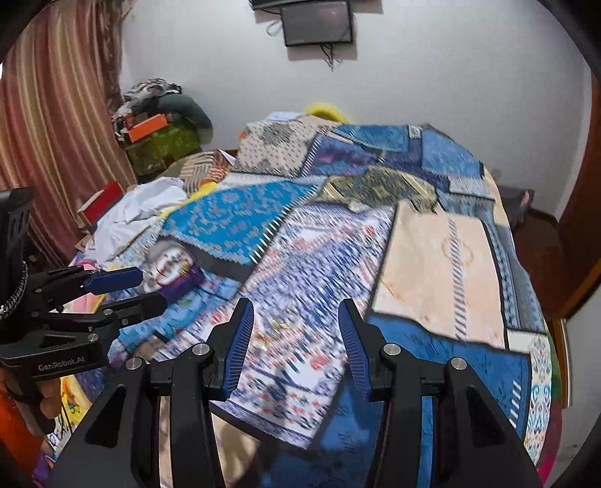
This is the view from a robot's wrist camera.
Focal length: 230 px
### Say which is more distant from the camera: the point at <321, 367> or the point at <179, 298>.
the point at <179, 298>

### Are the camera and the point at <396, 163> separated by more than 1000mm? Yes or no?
no

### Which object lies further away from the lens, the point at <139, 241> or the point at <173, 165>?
the point at <173, 165>

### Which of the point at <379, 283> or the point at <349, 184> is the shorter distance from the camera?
the point at <379, 283>

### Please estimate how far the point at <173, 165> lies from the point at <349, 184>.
1070mm

